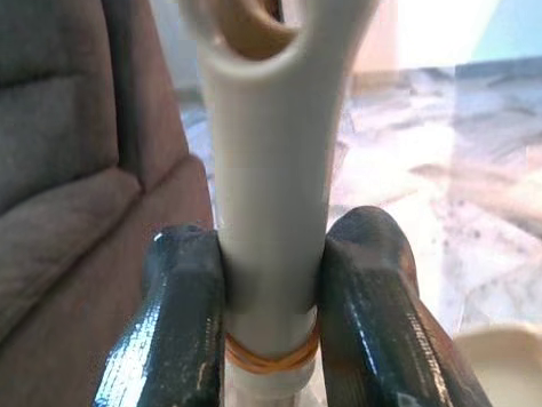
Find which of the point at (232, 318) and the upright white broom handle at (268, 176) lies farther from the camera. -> the point at (232, 318)
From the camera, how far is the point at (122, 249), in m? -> around 0.815 metres
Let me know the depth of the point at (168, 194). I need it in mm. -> around 949 millimetres
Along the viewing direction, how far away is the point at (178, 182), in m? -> around 0.983 metres
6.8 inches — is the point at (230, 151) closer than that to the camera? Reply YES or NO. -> YES
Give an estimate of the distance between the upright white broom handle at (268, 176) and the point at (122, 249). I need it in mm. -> around 794 millimetres
